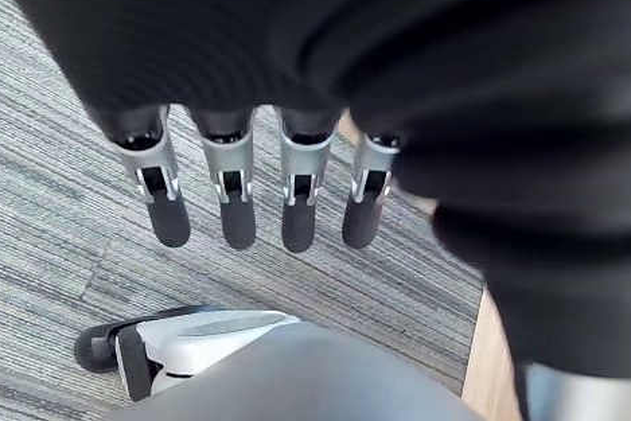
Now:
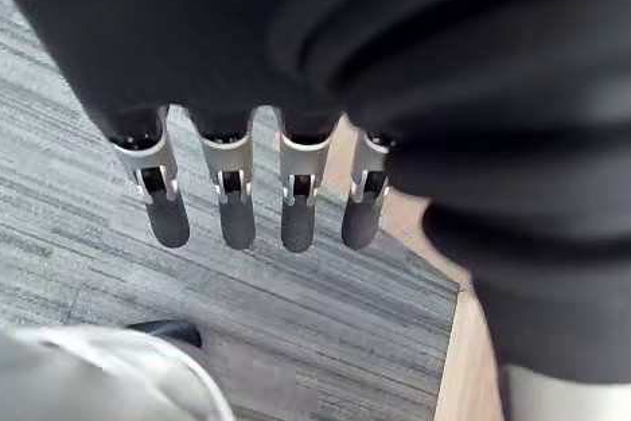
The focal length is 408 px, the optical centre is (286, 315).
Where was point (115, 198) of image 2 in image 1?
hidden
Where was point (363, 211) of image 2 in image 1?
on the gripper
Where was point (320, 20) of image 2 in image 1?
on the gripper
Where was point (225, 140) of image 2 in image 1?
on the gripper
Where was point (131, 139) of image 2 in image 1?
on the gripper
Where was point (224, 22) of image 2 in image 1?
on the gripper
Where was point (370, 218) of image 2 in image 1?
on the gripper
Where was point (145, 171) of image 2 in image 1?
on the gripper
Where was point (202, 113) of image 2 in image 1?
on the gripper
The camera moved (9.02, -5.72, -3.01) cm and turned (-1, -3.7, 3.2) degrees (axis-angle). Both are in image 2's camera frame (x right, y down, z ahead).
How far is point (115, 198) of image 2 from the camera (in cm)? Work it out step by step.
Same point in image 1: hidden, so can't triangulate
Estimated depth ≈ 59.1 cm
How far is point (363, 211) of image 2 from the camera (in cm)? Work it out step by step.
Same point in image 1: it moves with the camera, so can't triangulate
Estimated depth ≈ 14.3 cm
